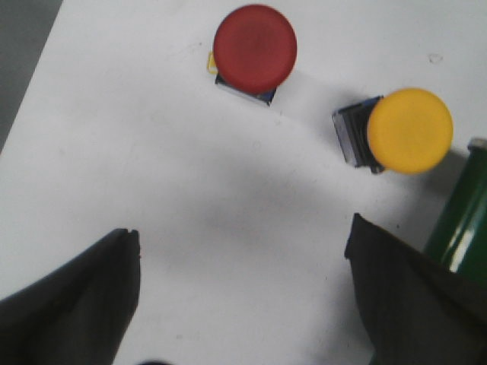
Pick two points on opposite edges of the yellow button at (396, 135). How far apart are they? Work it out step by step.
Physical size ≈ 3.7 cm
Edges: (385, 96), (408, 173)
Size in pixels = sqrt((408 - 385)^2 + (173 - 96)^2) = 80 px
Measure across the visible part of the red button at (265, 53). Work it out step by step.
Physical size ≈ 3.9 cm
Edges: (215, 34), (294, 65)
Size in pixels = sqrt((294 - 215)^2 + (65 - 34)^2) = 85 px
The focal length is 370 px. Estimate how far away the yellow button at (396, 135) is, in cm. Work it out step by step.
Depth = focal length * physical size / size in pixels = 370 * 3.7 / 80 = 17.1 cm
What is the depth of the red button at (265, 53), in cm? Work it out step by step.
Depth = focal length * physical size / size in pixels = 370 * 3.9 / 85 = 17.0 cm
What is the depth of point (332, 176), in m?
0.249
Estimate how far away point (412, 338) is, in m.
0.085
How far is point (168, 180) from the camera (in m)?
0.248
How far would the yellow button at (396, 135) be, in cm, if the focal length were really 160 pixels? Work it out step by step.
Depth = focal length * physical size / size in pixels = 160 * 3.7 / 80 = 7.4 cm
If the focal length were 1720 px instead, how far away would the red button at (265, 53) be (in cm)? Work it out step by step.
Depth = focal length * physical size / size in pixels = 1720 * 3.9 / 85 = 78.9 cm
